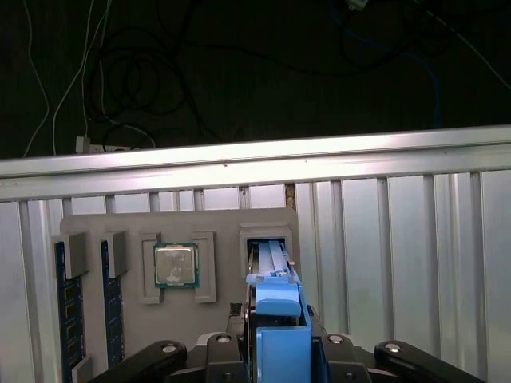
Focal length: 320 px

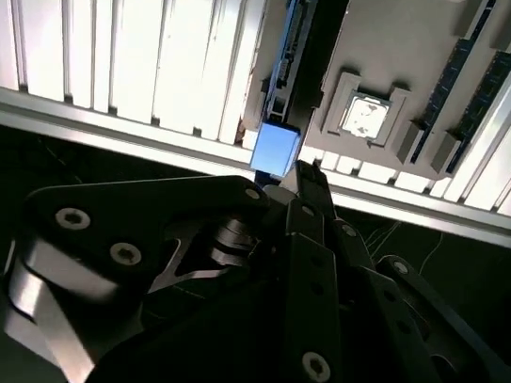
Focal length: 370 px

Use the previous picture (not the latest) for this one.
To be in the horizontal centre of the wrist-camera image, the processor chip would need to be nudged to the right.
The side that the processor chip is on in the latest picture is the right.
